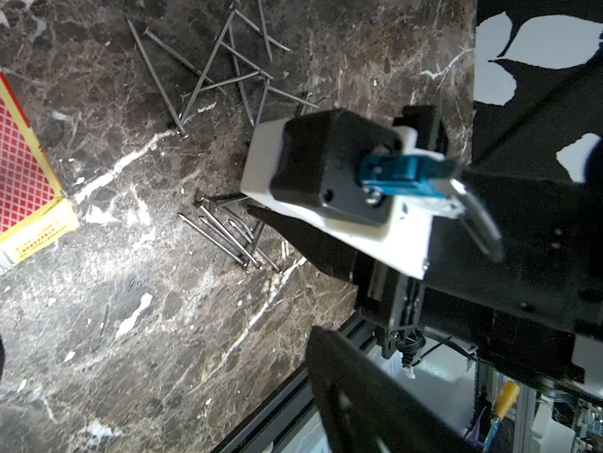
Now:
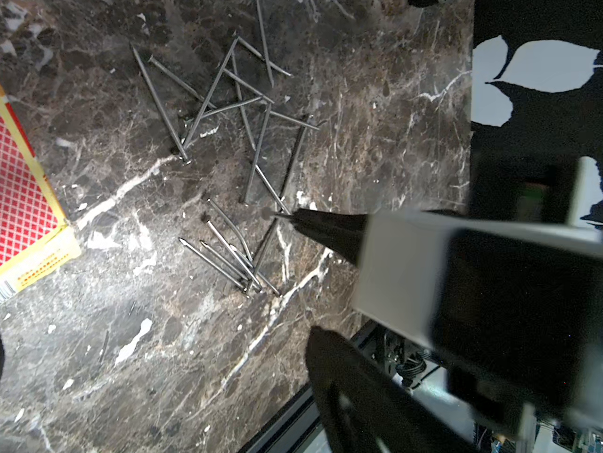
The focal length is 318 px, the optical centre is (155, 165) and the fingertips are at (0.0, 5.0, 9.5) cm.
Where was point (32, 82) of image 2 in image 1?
[26, 54]
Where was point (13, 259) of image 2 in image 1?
[11, 229]
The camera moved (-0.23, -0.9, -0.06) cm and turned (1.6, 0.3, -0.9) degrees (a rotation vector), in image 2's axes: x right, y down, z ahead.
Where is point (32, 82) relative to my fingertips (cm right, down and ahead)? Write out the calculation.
In image 1: (26, 54)
Lens distortion: small
With the camera's turn undone = (26, 54) rotated by (-1.6, -0.3, 0.9) degrees = (27, 62)
Shift in y = 62 − 82 = -20 px
Pixels from centre = 62 − 165 = -103 px
Depth = (focal length × move down − pixels from centre × move ahead) / shift = (318 × (-0.9) − (-103) × (-0.06)) / (-20) = (-286.2 − 6.18) / (-20) = -292.38 / (-20) = 14.6 cm
Right of the camera ≈ -5.7 cm
Down from the camera ≈ -3.6 cm
Offset = (right, down, depth) − fingertips = (-5.7, -3.6, 14.6) − (0.0, 5.0, 9.5) = (-5.7, -8.6, 5.1) cm
Between the fingers? no
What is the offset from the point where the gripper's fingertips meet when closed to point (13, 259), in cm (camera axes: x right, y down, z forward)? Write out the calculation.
In image 1: (11, 229)
Lens distortion: small, but non-square pixels can throw off triangulation
Estimated depth ≈ 13.6 cm
Right of the camera ≈ -6.1 cm
Down from the camera ≈ 3.8 cm
Offset = (right, down, depth) − fingertips = (-6.1, 3.8, 13.6) − (0.0, 5.0, 9.5) = (-6.1, -1.2, 4.1) cm
Between the fingers? no
